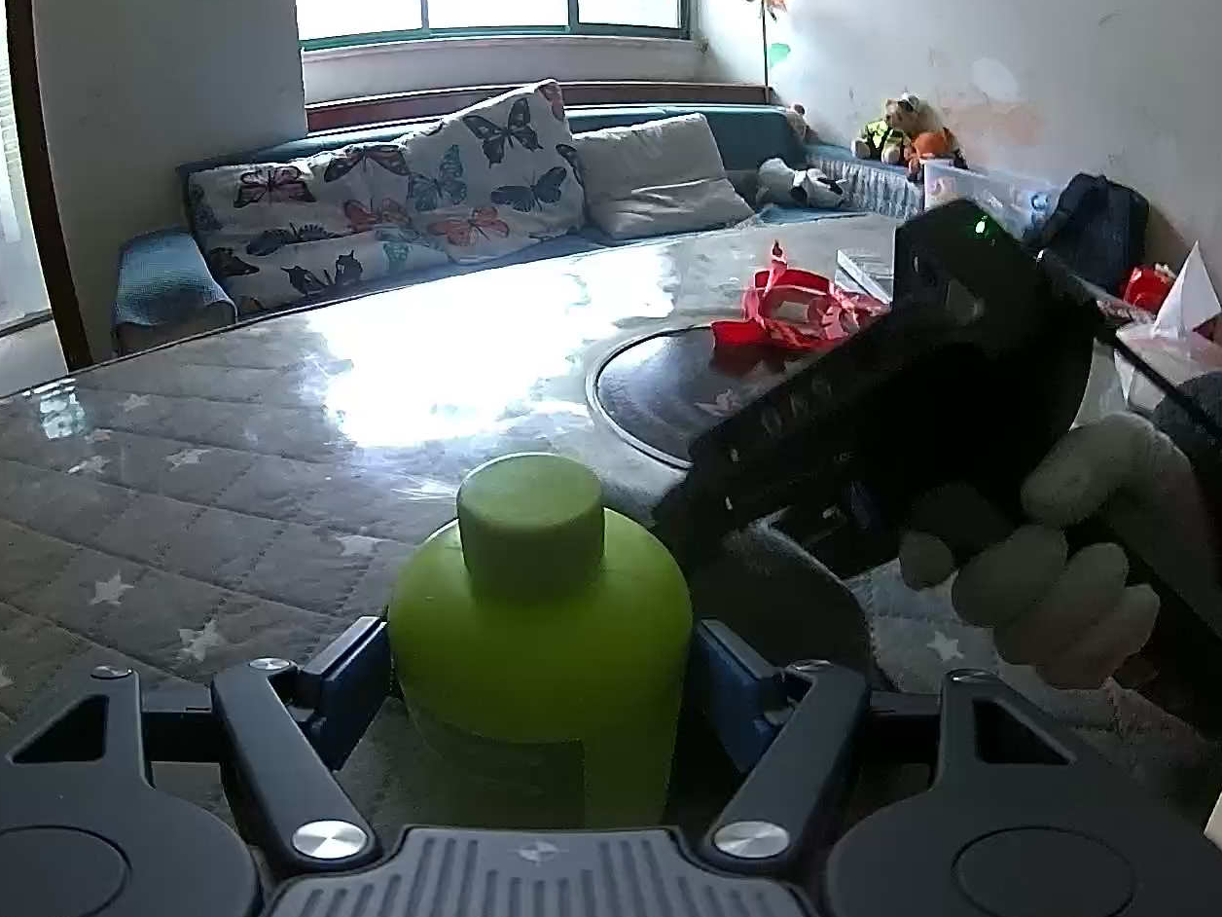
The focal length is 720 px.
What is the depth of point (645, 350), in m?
0.463
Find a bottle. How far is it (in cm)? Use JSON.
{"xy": [539, 639], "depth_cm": 10.2}
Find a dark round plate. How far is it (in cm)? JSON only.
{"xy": [656, 395], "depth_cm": 40.8}
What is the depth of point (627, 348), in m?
0.466
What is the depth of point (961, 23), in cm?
176.3
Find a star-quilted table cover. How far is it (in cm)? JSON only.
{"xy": [150, 493], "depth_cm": 32.6}
